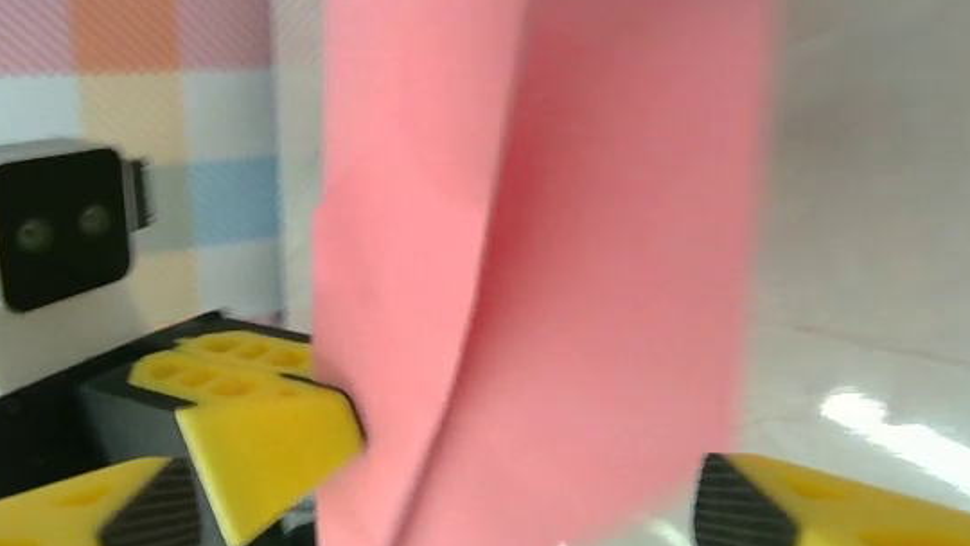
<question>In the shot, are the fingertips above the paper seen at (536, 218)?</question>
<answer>no</answer>
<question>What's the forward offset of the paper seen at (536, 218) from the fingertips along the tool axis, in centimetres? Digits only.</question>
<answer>5.6</answer>
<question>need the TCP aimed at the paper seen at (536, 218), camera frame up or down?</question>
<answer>up</answer>
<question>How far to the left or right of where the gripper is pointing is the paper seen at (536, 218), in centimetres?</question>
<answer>1.8 to the right</answer>
